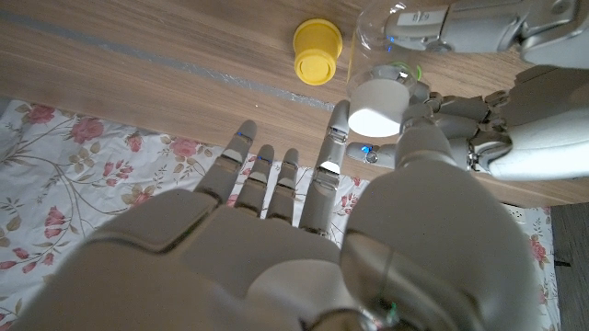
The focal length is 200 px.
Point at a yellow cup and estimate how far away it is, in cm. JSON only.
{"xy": [317, 52], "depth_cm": 20.1}
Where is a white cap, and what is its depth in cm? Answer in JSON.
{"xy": [376, 108], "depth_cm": 12.8}
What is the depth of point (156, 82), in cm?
31.9
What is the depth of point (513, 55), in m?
0.212
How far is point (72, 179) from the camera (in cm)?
43.3
